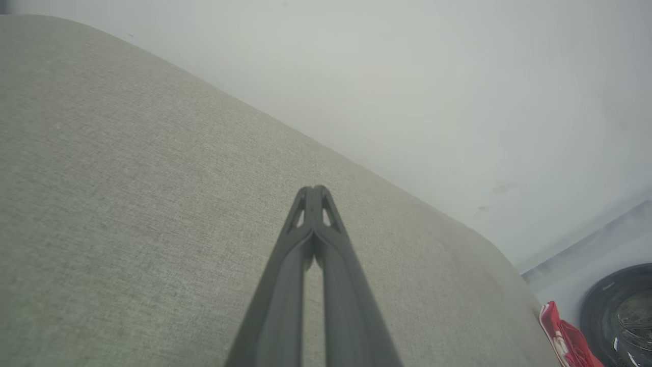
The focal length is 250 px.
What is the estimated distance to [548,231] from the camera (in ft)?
3.042

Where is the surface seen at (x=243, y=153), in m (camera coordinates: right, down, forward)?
(-0.102, -0.026, 0.304)

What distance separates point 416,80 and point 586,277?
1009mm

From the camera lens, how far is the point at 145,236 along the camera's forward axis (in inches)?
6.91

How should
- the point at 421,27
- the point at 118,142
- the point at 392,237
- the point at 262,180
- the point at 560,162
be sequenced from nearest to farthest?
1. the point at 118,142
2. the point at 262,180
3. the point at 392,237
4. the point at 421,27
5. the point at 560,162

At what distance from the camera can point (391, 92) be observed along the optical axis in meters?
0.618

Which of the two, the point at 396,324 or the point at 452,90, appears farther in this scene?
the point at 452,90

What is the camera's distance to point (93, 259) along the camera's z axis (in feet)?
0.490

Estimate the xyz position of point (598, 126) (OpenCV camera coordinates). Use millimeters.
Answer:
(786, -139, 692)

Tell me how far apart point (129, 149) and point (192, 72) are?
44.6 cm

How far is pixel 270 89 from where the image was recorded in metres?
0.606

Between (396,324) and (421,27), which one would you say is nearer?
(396,324)

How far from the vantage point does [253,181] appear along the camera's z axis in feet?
0.909

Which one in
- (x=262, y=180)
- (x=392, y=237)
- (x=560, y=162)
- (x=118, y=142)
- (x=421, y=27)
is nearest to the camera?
(x=118, y=142)

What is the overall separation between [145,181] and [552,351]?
619 mm

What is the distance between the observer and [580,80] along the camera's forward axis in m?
0.619

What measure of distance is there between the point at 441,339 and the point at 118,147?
0.371 meters

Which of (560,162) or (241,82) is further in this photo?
(560,162)

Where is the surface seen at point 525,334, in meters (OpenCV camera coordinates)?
(0.303, 0.246, 0.367)

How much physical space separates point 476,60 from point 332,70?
341mm

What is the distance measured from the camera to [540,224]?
2.977ft

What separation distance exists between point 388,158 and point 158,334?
655mm

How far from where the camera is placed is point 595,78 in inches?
24.27
